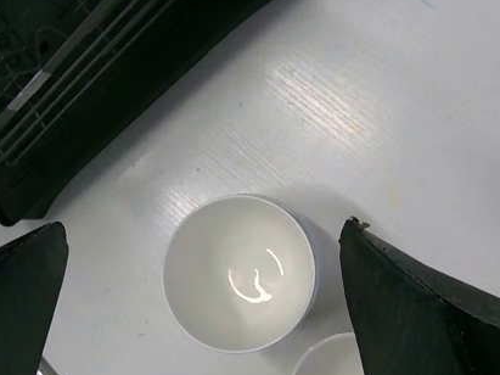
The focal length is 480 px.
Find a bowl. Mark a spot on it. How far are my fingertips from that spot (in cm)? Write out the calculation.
Where the fingertips would meet: pixel (200, 235), depth ≈ 14.9 cm
Bowl: pixel (239, 262), depth ≈ 44.6 cm
Forward = object depth − fingertip depth = 44.6 − 14.9 = 29.7 cm
Right of the fingertips ≈ 2.5 cm
Down from the fingertips ≈ 6.2 cm
Straight-line distance = √(forward² + right² + down²) = √(29.7² + 2.5² + 6.2²) = 30.4 cm
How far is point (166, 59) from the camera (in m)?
0.45
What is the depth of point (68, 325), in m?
0.53
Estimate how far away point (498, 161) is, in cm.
37.5
